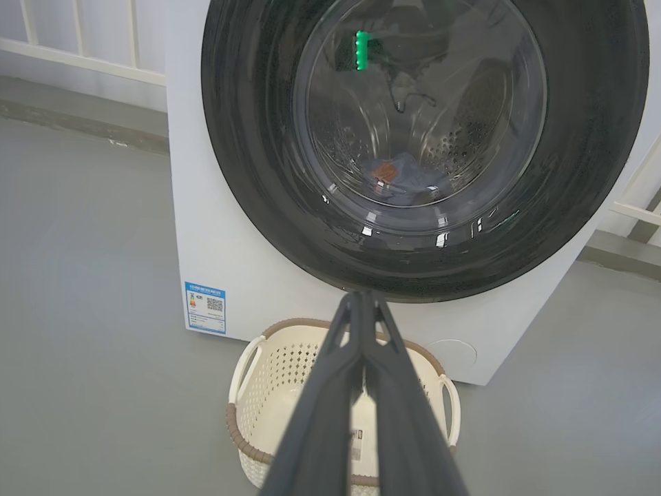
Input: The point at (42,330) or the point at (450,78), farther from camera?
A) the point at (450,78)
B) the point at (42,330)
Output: B
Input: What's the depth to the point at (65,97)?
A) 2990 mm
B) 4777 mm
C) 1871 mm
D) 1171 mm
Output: D
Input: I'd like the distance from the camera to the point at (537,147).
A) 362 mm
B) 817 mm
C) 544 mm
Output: A
